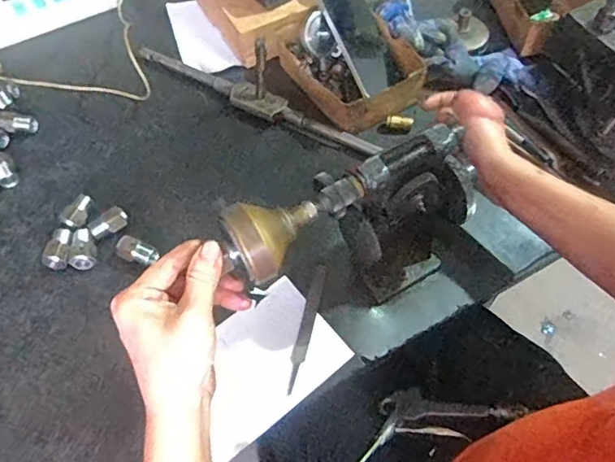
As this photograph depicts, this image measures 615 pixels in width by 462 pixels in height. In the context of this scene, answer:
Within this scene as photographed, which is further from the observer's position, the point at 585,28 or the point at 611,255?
the point at 585,28

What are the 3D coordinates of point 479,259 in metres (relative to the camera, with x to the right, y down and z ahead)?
(0.191, 0.031, 0.577)

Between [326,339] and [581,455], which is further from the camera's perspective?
[326,339]

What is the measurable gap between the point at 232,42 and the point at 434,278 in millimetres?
430

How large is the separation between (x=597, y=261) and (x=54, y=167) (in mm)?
611

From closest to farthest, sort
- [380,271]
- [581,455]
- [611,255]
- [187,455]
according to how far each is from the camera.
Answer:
[581,455], [187,455], [611,255], [380,271]

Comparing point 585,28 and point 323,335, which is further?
point 585,28

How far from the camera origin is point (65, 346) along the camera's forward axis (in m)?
0.533

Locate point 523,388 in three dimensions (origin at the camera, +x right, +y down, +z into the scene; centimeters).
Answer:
(25.3, 18.4, 60.8)

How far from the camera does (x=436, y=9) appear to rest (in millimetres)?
860

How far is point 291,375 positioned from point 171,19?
0.566m

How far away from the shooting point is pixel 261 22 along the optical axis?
0.697 meters

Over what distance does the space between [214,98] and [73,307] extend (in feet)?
1.041

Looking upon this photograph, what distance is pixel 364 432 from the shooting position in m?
0.626

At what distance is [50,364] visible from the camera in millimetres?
523

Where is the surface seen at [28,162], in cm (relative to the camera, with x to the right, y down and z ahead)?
(-33.6, -8.3, 65.8)

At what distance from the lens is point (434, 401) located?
0.621 metres

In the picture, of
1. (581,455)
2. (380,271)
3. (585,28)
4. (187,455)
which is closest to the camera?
(581,455)

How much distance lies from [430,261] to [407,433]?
0.202 metres

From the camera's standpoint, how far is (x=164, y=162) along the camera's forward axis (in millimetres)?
663

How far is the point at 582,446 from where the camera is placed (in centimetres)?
27.6

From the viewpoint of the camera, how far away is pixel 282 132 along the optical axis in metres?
0.677

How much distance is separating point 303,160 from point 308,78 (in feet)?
0.366
